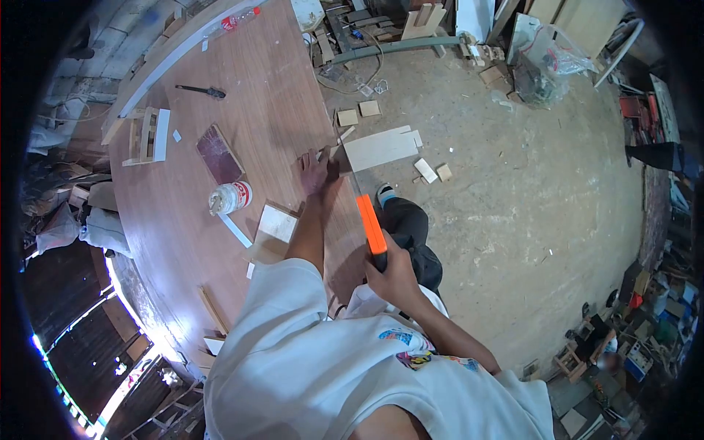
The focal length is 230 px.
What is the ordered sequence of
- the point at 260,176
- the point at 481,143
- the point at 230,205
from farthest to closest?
1. the point at 481,143
2. the point at 260,176
3. the point at 230,205

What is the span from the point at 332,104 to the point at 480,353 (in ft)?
4.505

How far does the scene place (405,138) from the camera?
0.540 meters

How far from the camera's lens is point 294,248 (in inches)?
14.12

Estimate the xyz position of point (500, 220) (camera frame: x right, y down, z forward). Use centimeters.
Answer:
(96.8, -4.8, 140.1)

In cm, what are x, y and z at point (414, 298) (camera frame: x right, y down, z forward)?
(7.6, 10.7, 32.3)

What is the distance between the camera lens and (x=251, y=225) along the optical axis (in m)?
0.636

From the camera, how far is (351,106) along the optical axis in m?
1.199

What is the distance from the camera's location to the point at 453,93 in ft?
3.802

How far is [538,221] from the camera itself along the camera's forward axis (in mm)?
1393

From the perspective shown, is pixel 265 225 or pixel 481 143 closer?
pixel 265 225

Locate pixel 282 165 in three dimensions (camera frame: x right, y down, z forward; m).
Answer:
(-0.231, -0.175, 0.592)

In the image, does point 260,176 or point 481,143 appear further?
point 481,143

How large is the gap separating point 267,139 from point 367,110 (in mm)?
833

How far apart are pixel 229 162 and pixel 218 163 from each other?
0.156 feet

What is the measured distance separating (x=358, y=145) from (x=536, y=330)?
8.687ft

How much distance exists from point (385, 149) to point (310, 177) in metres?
0.200

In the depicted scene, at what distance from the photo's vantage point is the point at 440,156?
128.4 centimetres

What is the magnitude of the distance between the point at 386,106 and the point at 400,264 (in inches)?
46.33

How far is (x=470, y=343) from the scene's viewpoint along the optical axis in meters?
0.329

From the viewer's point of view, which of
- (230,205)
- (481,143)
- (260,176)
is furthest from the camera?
(481,143)

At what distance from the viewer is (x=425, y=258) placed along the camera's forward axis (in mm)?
528
